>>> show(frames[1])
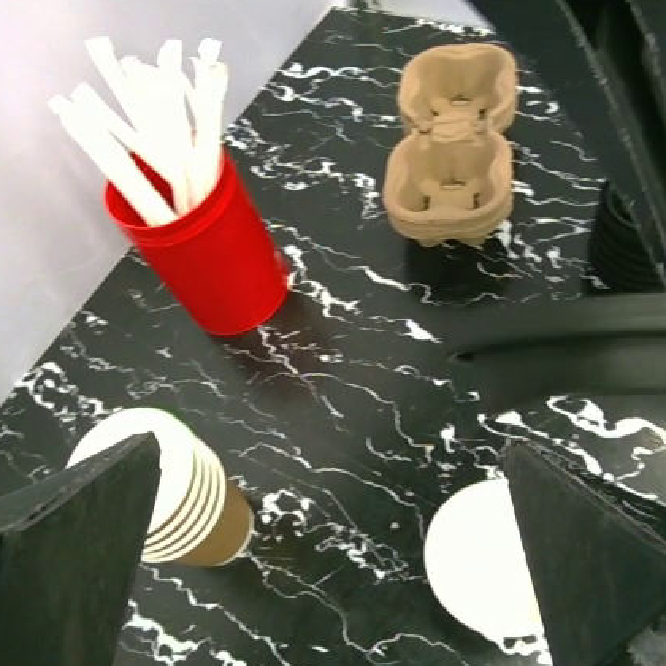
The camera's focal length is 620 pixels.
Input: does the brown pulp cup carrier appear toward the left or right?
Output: right
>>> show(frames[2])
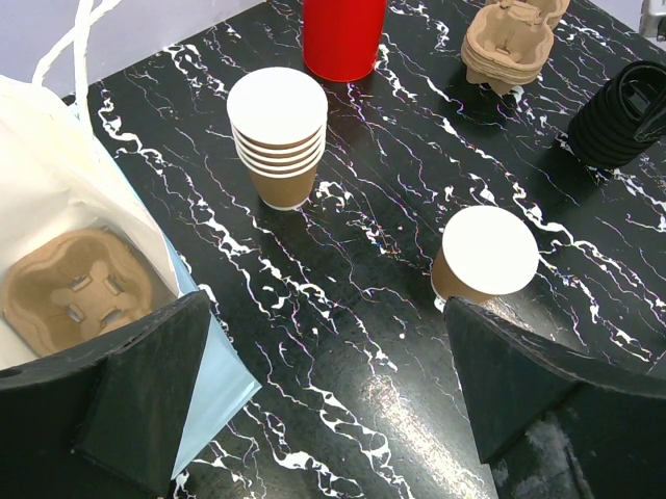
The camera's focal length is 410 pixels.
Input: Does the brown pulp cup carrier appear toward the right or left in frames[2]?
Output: left
